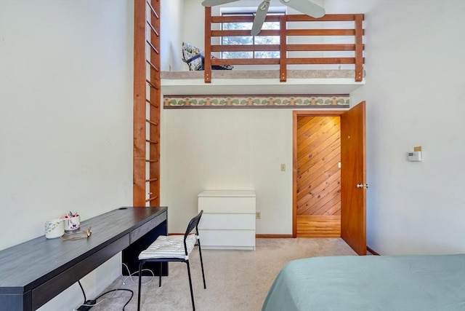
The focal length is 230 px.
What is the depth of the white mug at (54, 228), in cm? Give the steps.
Edge pixels: (55, 218), (55, 238)
Physical span ≈ 11.7 cm
Span in pixels = 238 − 218 = 20 px
Depth = focal length × physical span / span in pixels = 230 × 11.7 / 20 = 134.6 cm
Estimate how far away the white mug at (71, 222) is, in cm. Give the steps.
Edge pixels: (75, 214), (75, 230)
Physical span ≈ 10.2 cm
Span in pixels = 230 − 214 = 16 px
Depth = focal length × physical span / span in pixels = 230 × 10.2 / 16 = 146.6 cm
